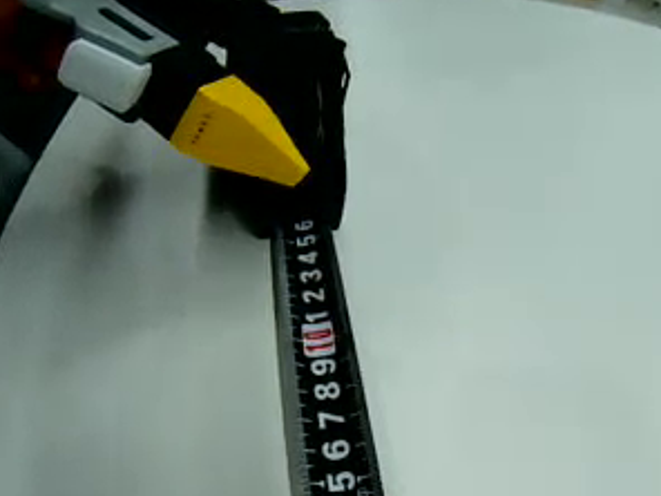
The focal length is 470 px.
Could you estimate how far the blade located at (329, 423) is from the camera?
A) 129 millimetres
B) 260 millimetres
A)
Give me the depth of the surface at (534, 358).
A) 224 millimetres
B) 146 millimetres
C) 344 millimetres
B)
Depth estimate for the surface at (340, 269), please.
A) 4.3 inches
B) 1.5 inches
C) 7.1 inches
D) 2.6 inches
C)
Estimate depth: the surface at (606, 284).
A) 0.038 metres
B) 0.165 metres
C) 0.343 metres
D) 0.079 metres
B)
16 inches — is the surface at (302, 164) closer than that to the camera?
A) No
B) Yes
B)
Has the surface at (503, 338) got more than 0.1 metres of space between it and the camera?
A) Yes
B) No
A)
